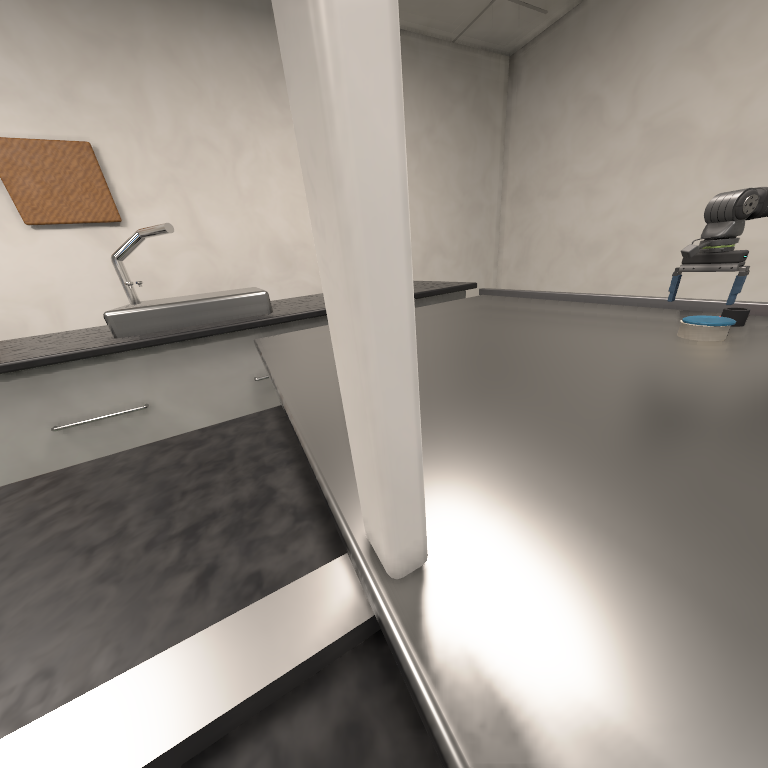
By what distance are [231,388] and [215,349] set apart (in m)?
0.269

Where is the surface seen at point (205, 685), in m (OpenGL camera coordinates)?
(-0.162, -0.273, -0.259)

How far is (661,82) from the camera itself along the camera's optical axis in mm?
2317

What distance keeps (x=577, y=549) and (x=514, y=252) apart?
14.256ft

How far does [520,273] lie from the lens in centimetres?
386.8

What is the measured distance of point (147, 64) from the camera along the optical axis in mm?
2054

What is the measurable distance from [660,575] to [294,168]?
3.413 metres

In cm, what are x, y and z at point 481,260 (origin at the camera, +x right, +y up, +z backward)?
(136.2, 172.6, -399.2)

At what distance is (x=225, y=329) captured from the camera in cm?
167.1

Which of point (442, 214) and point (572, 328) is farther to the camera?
point (442, 214)

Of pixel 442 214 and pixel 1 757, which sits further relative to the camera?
pixel 442 214

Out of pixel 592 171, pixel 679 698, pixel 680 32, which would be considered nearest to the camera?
pixel 679 698

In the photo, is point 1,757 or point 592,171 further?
point 592,171

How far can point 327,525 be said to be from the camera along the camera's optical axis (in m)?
0.440

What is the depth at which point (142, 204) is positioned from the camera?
226.6 centimetres

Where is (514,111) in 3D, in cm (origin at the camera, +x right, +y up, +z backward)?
(154.3, 322.1, -337.7)

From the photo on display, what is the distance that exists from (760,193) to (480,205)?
11.662ft

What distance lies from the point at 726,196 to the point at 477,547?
1052 millimetres

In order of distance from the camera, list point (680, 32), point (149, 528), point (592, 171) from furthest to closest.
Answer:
point (592, 171) → point (680, 32) → point (149, 528)

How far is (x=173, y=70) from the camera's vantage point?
83.48 inches

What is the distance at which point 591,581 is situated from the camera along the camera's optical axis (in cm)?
27.8

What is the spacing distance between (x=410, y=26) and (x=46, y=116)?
3.057 meters

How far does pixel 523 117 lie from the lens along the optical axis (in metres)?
3.307
